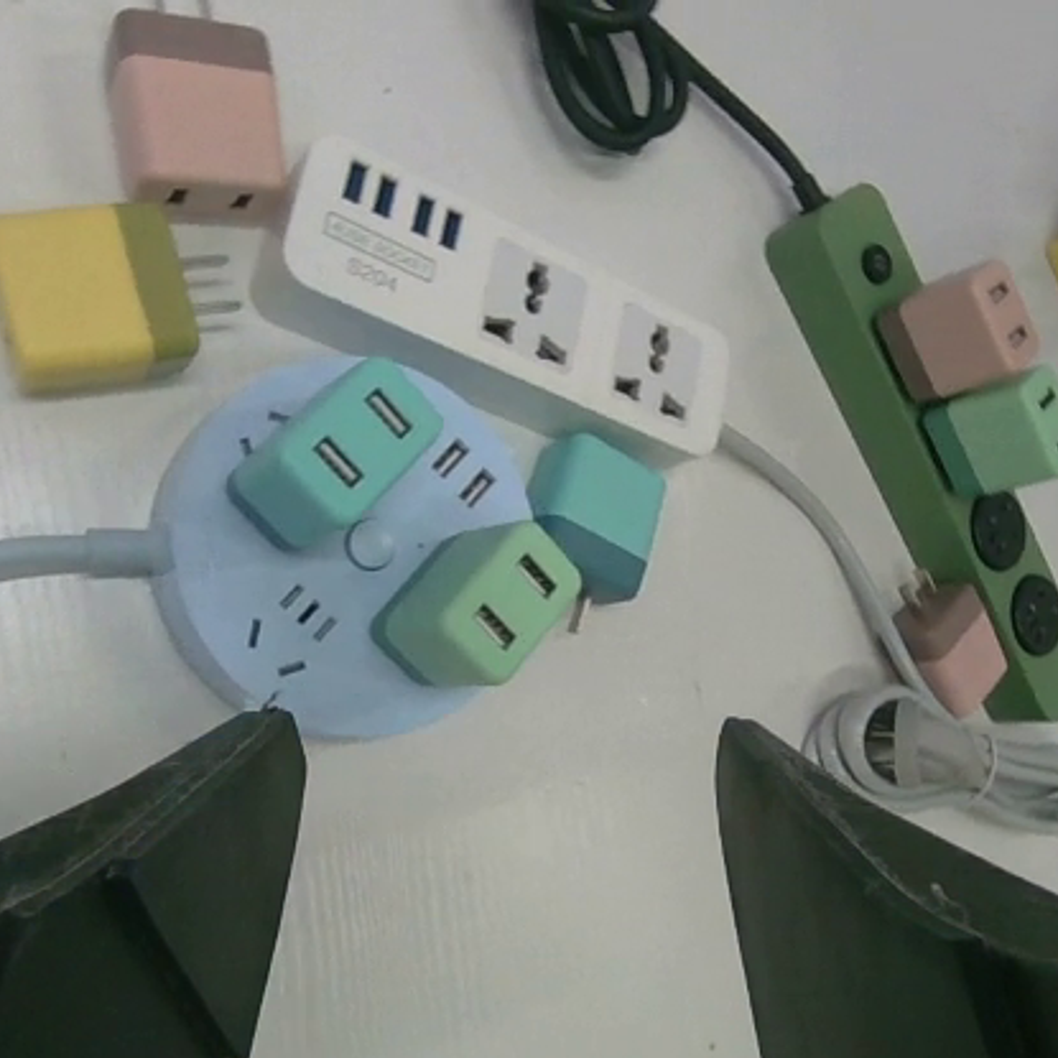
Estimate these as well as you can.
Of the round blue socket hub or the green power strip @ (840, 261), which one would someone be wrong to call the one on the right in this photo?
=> The round blue socket hub.
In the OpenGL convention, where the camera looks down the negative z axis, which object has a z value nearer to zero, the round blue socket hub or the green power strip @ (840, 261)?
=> The round blue socket hub.
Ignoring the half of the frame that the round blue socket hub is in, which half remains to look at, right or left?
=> Right.
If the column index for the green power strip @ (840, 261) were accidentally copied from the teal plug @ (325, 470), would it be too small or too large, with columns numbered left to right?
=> Too small.
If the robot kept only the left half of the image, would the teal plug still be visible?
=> Yes.
